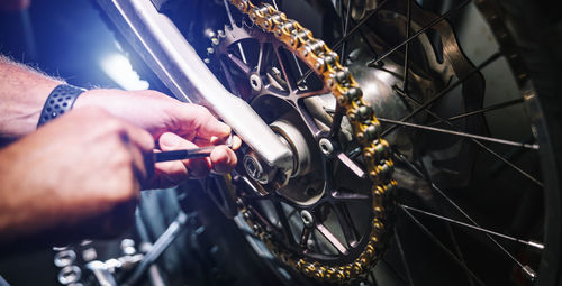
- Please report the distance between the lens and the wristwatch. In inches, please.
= 20.1
